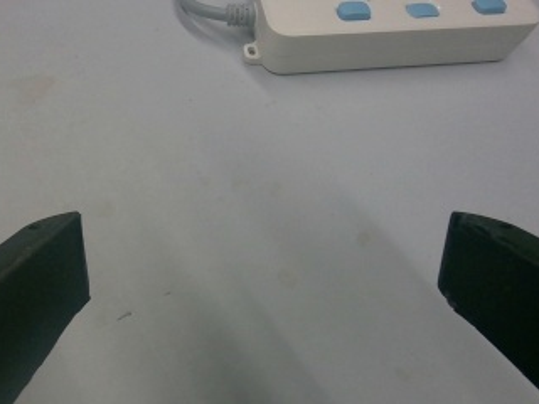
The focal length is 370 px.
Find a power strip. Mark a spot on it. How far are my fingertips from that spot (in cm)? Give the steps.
Where the fingertips would meet: pixel (259, 223), depth ≈ 11.2 cm
Power strip: pixel (319, 36), depth ≈ 19.4 cm
Ahead = object depth - fingertip depth = 19.4 - 11.2 = 8.2 cm
Right of the fingertips ≈ 3.9 cm
Down from the fingertips ≈ -9.5 cm
Straight-line distance = √(ahead² + right² + down²) = √(8.2² + 3.9² + (-9.5)²) = 13.1 cm
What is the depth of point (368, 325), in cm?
15.4
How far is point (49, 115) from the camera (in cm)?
19.3
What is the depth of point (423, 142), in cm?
20.1
